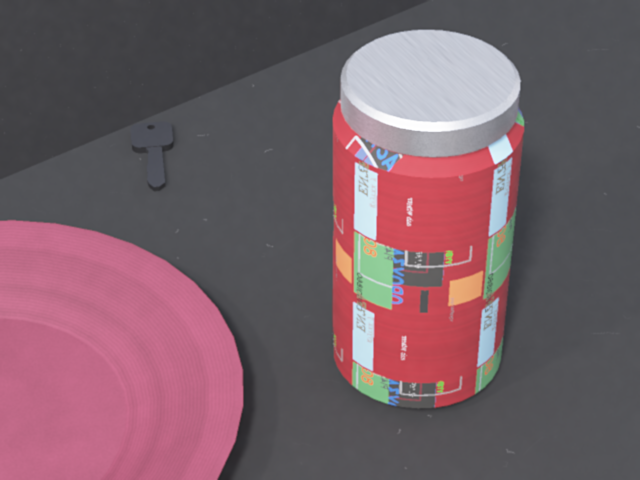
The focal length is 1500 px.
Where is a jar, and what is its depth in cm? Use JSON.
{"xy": [423, 215], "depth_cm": 53.3}
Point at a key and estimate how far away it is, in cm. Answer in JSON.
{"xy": [154, 146], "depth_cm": 73.8}
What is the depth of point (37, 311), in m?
0.64
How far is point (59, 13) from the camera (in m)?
1.13
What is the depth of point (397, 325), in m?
0.57
